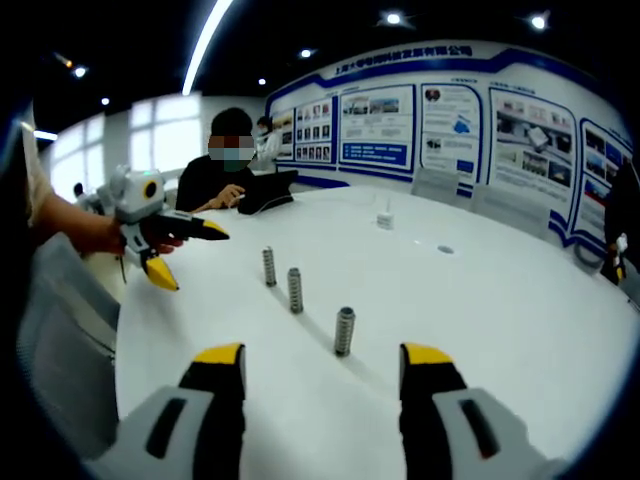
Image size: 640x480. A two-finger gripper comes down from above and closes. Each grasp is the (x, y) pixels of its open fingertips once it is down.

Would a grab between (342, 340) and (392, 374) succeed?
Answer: No

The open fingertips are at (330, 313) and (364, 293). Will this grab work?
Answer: No

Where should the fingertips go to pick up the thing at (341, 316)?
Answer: [[323, 333], [364, 337]]

